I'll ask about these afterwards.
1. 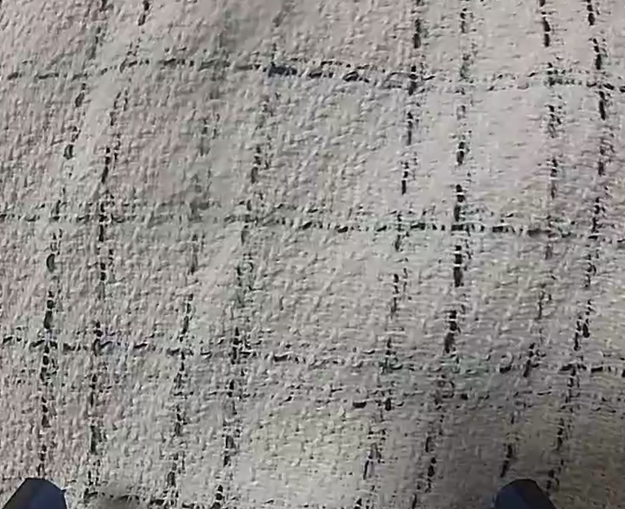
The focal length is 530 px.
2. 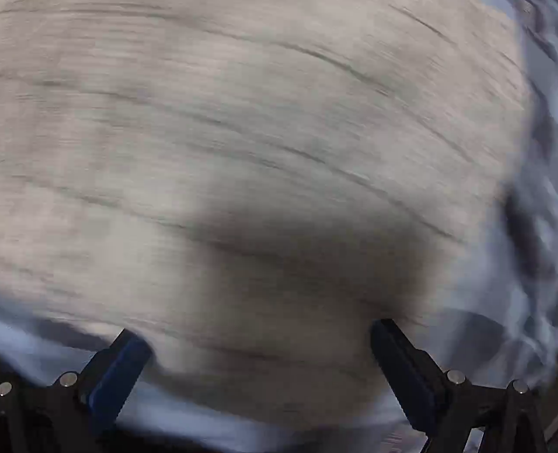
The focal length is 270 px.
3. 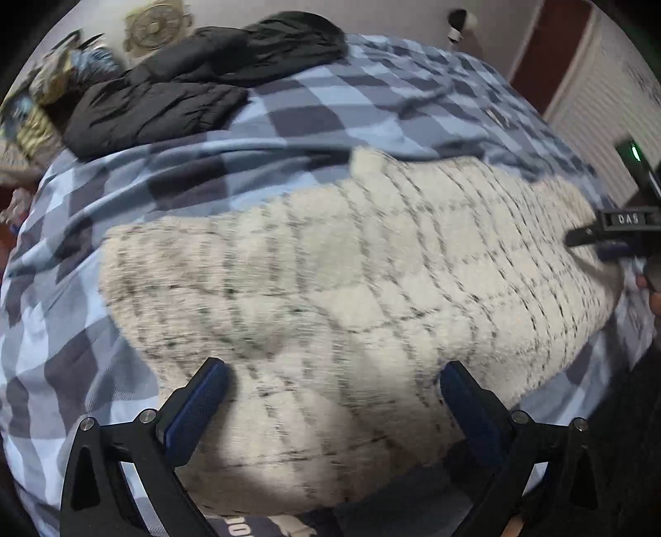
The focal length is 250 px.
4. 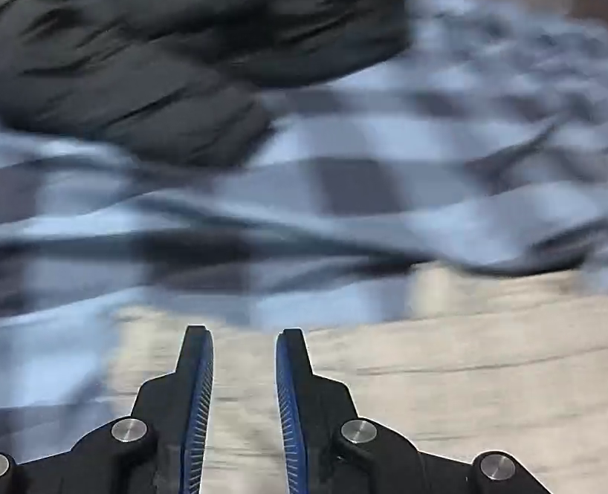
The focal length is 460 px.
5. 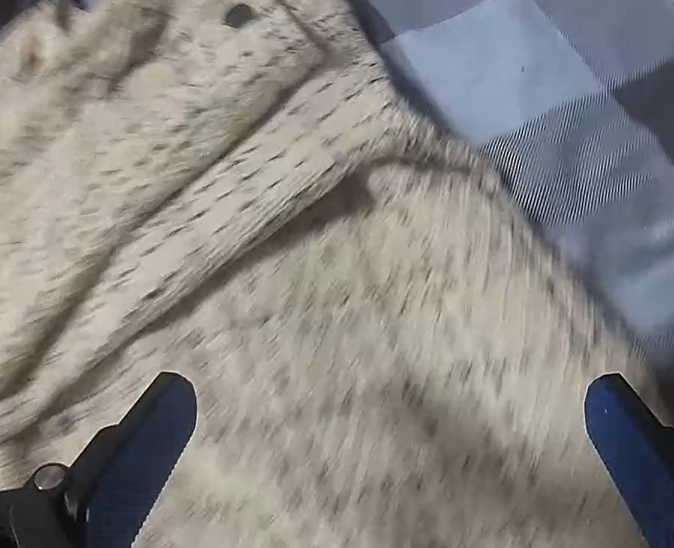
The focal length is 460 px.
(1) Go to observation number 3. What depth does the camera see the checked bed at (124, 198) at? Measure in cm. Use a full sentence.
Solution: The checked bed at (124, 198) is at a depth of 17.5 cm.
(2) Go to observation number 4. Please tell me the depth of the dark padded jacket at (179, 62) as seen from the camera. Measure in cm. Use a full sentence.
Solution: The picture puts the dark padded jacket at (179, 62) at a depth of 47.8 cm.
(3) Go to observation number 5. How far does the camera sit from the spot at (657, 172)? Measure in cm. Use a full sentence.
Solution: Relative to the camera, the spot at (657, 172) sits at a depth of 13.7 cm.
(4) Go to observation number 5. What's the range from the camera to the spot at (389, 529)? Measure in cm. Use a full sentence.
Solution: The spot at (389, 529) is at a depth of 12.9 cm.
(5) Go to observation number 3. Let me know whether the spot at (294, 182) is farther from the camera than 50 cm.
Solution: No.
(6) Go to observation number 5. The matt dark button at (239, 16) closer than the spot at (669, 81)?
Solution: No.
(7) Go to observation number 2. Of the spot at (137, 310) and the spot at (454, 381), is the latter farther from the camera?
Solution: No.
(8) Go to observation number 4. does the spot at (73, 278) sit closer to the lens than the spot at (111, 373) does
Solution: No.
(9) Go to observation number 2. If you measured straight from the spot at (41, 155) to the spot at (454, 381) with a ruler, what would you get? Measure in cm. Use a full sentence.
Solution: The estimated distance from the spot at (454, 381) to the spot at (41, 155) is 17.7 cm.
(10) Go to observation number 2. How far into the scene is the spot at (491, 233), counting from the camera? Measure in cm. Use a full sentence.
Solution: The distance between the lens and the spot at (491, 233) is 12.2 cm.
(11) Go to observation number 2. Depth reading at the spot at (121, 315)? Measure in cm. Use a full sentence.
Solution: The distance from the camera to the spot at (121, 315) is 10.0 cm.
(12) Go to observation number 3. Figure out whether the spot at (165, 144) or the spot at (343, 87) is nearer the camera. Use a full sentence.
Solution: Of the spot at (343, 87) and the spot at (165, 144), nearest the camera position is the spot at (165, 144).
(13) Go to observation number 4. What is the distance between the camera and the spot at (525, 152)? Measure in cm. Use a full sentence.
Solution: Looking through the camera, the spot at (525, 152) is about 53.1 cm away.
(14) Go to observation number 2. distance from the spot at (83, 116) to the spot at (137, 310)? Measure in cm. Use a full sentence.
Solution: The actual distance between the spot at (83, 116) and the spot at (137, 310) is close to 8.5 cm.
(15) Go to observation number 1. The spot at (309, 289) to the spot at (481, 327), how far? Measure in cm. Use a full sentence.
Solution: The spot at (481, 327) lies at a distance from the spot at (309, 289) of about 4.1 cm.
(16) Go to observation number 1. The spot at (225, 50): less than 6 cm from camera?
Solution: No.
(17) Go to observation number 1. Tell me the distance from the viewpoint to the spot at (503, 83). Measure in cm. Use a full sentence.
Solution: The picture puts the spot at (503, 83) at a depth of 12.8 cm.
